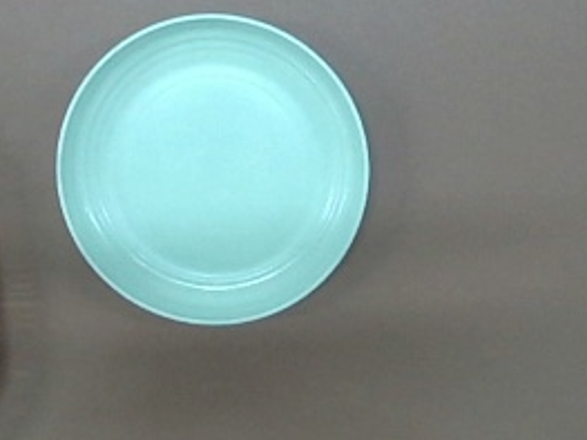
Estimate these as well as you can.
> Any idea how far pixel (545, 206) is from pixel (206, 307)? (in cm)
23.1
> Less than 100 cm from the camera: is that where pixel (534, 228) is? Write 1 for yes and 0 for no.
1
> Estimate the distance between the camera and pixel (492, 115). (in cm)
56.5
> Checking: how far is pixel (206, 307) from my camera right now? (in cm)
56.6
